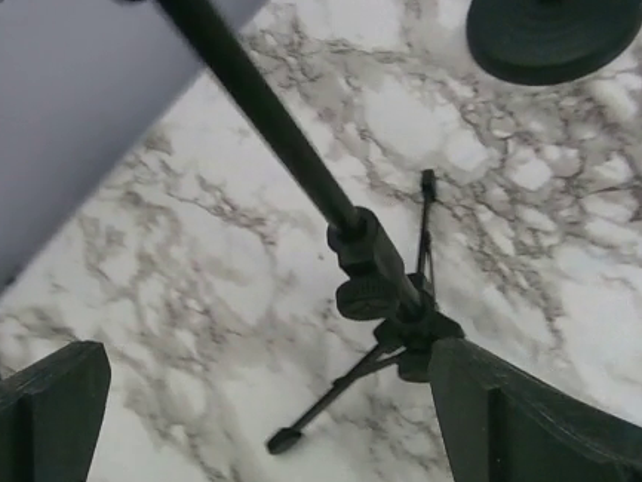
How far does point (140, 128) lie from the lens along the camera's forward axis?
0.550m

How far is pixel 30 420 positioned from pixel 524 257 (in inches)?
11.59

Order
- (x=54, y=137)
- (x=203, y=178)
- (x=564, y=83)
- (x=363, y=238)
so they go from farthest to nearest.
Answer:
(x=54, y=137) → (x=203, y=178) → (x=564, y=83) → (x=363, y=238)

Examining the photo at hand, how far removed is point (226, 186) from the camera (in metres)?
0.449

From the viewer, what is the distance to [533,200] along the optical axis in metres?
0.354

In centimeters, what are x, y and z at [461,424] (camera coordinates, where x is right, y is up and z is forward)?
(3.1, -4.0, 12.6)

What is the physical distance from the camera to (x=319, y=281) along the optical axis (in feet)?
1.254

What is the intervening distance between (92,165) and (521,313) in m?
0.399

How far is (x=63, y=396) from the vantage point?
11.5 centimetres

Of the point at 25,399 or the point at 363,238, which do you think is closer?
the point at 25,399

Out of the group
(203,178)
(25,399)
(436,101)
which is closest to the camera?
(25,399)

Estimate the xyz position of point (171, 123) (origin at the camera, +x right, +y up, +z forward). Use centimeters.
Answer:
(-12.9, 10.1, 50.3)

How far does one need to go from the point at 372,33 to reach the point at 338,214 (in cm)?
31.2

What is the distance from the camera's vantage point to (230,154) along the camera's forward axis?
0.462 metres

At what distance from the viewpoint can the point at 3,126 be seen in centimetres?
46.6

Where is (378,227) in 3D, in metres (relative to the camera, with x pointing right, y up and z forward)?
(0.020, 0.004, 0.209)

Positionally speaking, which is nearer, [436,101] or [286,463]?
[286,463]

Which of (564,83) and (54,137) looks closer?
(564,83)

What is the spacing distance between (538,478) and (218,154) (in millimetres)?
410

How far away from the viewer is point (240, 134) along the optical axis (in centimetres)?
46.7

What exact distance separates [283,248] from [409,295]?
16.2 cm

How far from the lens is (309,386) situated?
35.3 centimetres

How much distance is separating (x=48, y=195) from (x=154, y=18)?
0.183 m
